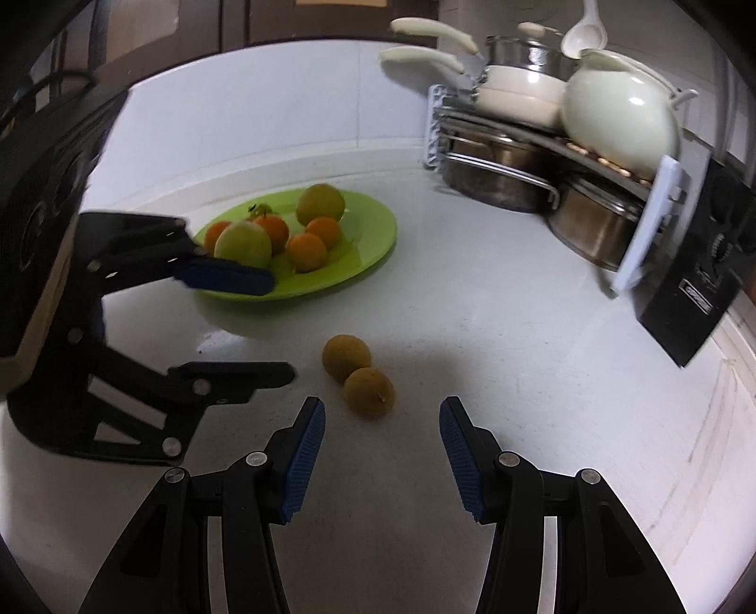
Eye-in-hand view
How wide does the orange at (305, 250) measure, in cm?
3.2 centimeters.
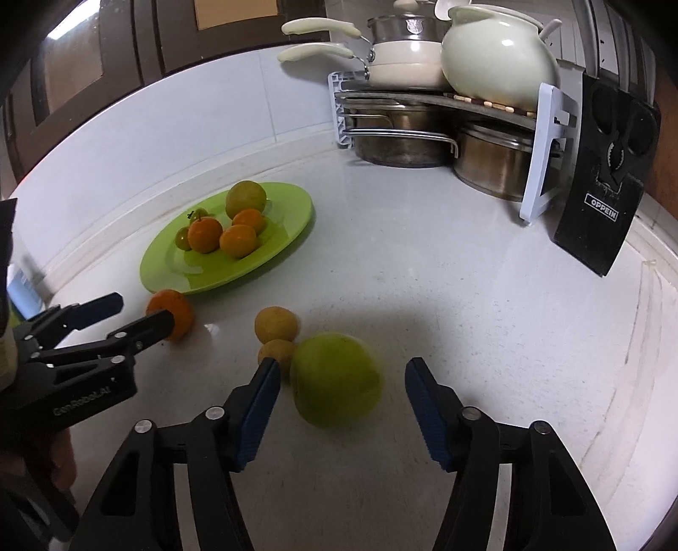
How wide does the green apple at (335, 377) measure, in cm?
4.1 centimeters.
